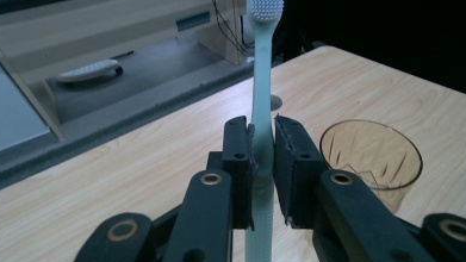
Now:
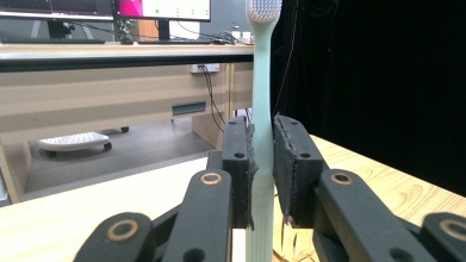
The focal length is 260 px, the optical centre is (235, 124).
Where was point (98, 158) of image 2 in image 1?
[114, 84]
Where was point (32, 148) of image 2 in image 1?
[49, 81]
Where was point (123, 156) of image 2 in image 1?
[137, 78]
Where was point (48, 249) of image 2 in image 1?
[143, 178]
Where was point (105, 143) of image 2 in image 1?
[116, 68]
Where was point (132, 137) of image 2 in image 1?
[141, 57]
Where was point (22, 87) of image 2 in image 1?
[21, 23]
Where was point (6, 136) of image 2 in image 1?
[26, 76]
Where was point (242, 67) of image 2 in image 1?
out of view
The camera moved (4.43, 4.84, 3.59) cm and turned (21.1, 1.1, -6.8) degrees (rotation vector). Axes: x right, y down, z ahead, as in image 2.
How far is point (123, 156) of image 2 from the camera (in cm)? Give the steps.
Same point in image 1: (137, 78)
Lens distortion: small
Corrected for the turn = (137, 78) rotated by (-21.1, -1.1, 6.8) degrees = (132, 163)
Shift in x = 132 - 123 = 9 px, too small to triangulate
Depth by eye ≈ 171.0 cm
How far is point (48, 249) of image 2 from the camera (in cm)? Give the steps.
Same point in image 1: (143, 178)
Lens distortion: small
Corrected for the turn = (143, 178) rotated by (-21.1, -1.1, 6.8) degrees = (109, 278)
Shift in x = 109 - 48 = 61 px
Pixels from centre = 109 - 235 = -126 px
Depth = (focal length · move right - pixels from centre · move ahead) / shift = (260 · 4.43 - (-126) · 3.59) / 61 = (1151.8 - (-452.34)) / 61 = 1604.14 / 61 = 26.3 cm
